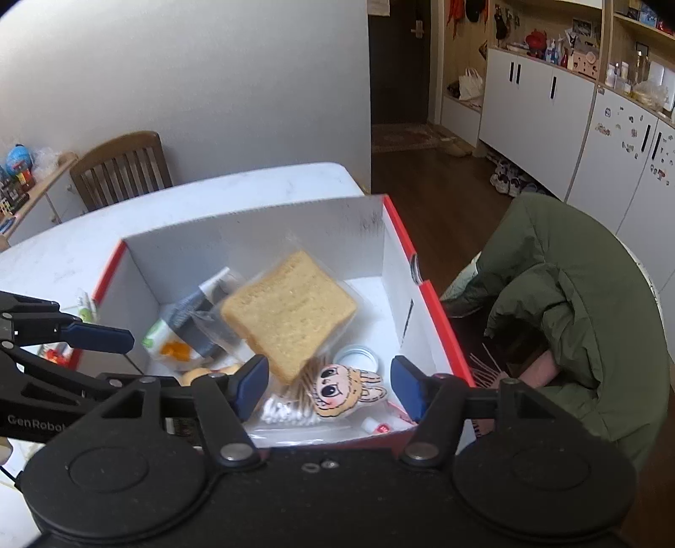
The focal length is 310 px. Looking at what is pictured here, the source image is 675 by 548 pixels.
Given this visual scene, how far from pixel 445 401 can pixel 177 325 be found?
24.0 centimetres

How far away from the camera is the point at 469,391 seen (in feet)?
0.28

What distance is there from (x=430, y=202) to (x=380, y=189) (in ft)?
1.10

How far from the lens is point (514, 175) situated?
1.87 meters

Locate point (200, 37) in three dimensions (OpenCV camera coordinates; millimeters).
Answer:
(-473, -907, 786)

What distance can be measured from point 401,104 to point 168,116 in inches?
90.38

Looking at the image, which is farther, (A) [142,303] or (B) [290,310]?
(A) [142,303]

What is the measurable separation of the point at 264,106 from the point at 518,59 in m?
1.67

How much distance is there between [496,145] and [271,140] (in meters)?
1.72

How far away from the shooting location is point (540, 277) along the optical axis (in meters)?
0.42

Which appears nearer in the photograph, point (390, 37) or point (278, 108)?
point (278, 108)

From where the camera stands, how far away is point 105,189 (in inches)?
40.75

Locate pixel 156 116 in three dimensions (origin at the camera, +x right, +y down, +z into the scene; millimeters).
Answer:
(-681, -671, 949)

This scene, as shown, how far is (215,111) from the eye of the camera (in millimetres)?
1012

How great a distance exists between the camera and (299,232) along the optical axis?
30.2 cm

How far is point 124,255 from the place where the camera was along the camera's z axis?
0.27 metres

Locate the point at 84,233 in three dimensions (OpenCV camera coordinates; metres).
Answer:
(-0.514, -0.115, 0.496)

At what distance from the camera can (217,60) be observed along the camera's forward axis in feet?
2.86

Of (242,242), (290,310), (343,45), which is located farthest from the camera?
(343,45)

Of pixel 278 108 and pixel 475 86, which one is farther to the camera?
pixel 475 86

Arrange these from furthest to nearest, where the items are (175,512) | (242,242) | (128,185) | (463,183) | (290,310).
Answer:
(463,183) > (128,185) > (242,242) > (290,310) > (175,512)

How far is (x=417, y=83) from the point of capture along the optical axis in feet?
7.88

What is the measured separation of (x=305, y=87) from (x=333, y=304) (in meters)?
1.10
